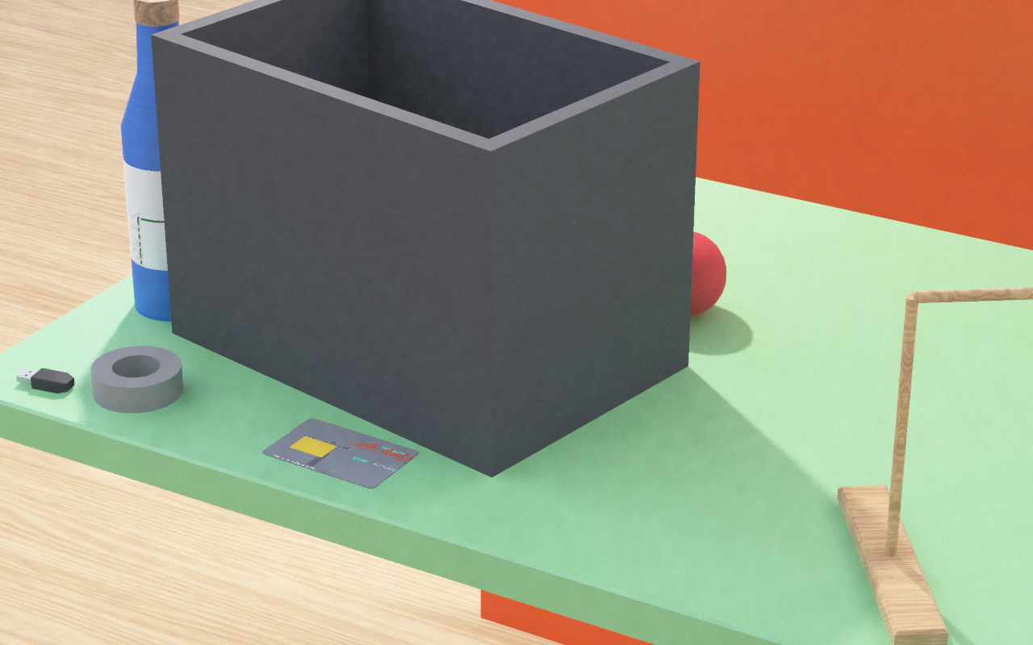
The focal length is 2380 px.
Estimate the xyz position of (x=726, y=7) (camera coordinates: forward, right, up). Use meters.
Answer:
(2.008, 0.177, 0.266)

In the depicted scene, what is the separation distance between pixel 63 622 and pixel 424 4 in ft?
3.32

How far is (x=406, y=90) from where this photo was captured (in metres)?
1.69

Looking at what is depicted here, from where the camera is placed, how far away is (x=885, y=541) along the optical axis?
1.38m

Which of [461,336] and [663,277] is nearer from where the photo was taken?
[461,336]

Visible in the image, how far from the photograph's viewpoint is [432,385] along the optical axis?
1.49 meters

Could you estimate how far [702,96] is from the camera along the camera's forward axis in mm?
2054

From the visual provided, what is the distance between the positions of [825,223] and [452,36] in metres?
0.36

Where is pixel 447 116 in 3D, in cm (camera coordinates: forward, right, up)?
(167.3, -4.9, 14.5)

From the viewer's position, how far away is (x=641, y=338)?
156.4 centimetres

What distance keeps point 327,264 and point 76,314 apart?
0.838ft

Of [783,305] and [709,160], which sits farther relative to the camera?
[709,160]

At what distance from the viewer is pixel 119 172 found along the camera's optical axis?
346.3 centimetres

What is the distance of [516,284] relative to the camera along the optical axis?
144.2 cm

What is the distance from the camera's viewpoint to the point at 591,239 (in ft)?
4.88

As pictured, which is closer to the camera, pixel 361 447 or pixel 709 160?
pixel 361 447

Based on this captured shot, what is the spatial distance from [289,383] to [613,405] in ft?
0.71
